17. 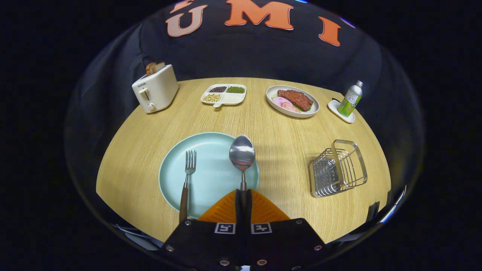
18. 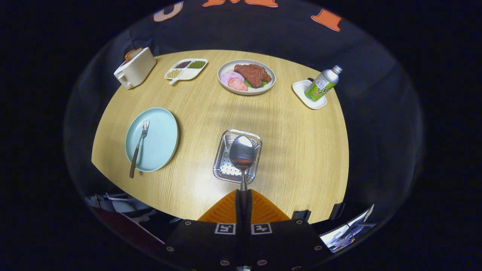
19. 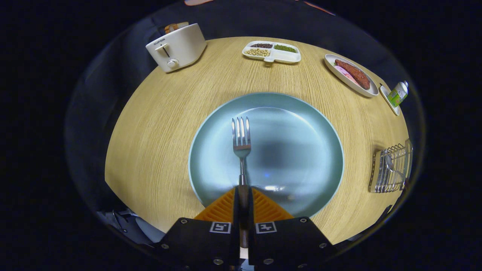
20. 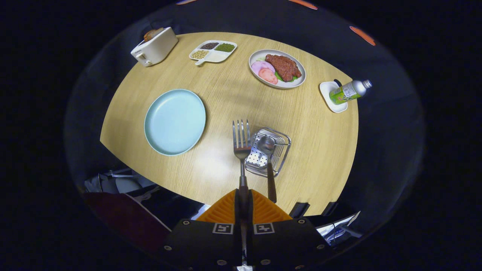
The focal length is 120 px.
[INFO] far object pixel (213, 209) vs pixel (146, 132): Pixel (146, 132).
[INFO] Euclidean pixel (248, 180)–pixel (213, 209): 23.6 centimetres.
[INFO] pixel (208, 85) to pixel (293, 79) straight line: 26.6 centimetres.
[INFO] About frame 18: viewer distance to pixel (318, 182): 29.6 centimetres.
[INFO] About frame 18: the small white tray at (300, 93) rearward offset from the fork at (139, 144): 10.7 centimetres.
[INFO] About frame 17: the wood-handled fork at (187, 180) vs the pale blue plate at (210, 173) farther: The pale blue plate.
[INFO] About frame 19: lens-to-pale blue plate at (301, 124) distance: 16.3 centimetres.
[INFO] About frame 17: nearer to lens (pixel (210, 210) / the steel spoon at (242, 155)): Pixel (210, 210).
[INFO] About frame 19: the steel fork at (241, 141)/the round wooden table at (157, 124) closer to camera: The steel fork.
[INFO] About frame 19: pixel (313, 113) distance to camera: 15.2 centimetres.
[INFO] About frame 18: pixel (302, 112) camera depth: 35.6 centimetres.
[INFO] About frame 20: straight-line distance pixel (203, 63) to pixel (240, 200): 45.2 centimetres.
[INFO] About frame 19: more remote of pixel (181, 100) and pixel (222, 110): Pixel (181, 100).
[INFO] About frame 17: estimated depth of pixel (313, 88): 52.8 centimetres.
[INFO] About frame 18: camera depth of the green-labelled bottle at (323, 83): 27.1 centimetres.
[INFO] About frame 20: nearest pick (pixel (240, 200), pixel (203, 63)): Pixel (240, 200).
